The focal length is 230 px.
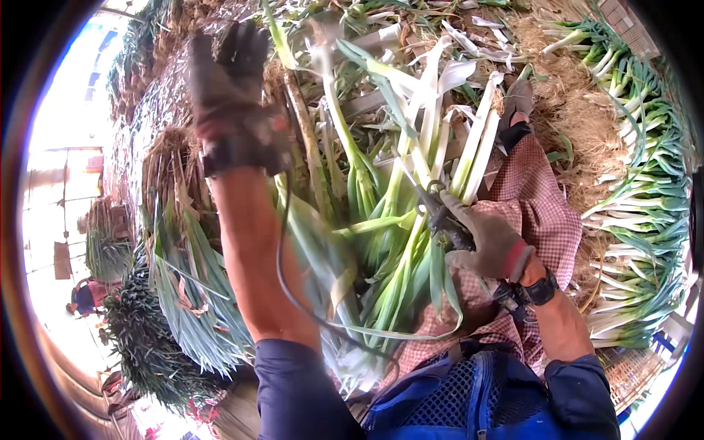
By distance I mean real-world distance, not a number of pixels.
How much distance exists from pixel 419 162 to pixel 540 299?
1.060ft

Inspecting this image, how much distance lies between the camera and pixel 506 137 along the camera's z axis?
1.908 feet

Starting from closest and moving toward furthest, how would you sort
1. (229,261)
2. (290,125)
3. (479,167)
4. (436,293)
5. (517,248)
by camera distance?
1. (229,261)
2. (517,248)
3. (436,293)
4. (479,167)
5. (290,125)

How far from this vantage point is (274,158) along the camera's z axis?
0.190 metres

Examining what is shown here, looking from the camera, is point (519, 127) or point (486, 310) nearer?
point (486, 310)

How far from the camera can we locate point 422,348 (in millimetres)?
369

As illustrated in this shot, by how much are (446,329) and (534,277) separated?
0.192m

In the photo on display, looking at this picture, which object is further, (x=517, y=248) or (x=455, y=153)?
(x=455, y=153)

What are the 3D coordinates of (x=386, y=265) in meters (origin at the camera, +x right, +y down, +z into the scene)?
(0.039, 0.087, 0.452)

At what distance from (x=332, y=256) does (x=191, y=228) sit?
45.8 centimetres

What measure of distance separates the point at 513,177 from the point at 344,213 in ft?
1.588

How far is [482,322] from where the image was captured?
1.188 feet

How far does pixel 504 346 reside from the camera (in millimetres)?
302

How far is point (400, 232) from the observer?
450 mm

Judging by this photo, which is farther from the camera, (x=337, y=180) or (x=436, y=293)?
(x=337, y=180)

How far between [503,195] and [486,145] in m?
0.236

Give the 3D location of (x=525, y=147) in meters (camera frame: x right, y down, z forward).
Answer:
(0.463, -0.221, 0.508)

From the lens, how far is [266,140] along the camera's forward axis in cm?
18.0

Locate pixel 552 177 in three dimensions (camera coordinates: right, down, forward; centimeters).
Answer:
(47.5, -11.7, 42.2)

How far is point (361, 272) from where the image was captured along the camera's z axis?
0.515 meters

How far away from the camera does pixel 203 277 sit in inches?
19.78

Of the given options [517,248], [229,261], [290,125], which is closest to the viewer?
[229,261]

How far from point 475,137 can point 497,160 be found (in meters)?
0.341
